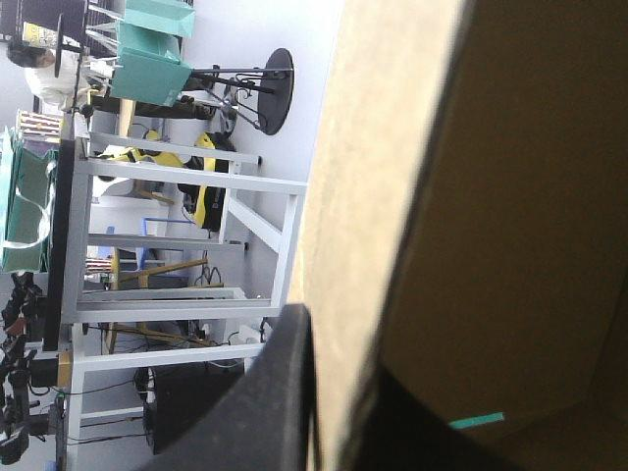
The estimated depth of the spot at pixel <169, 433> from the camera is 86.3 inches.
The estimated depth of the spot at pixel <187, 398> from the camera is 89.5 inches.
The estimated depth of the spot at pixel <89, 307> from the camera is 82.2 inches.
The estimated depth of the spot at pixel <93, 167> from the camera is 77.2 inches.
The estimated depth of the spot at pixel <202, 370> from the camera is 92.5 inches.
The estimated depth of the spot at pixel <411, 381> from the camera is 8.2 inches.
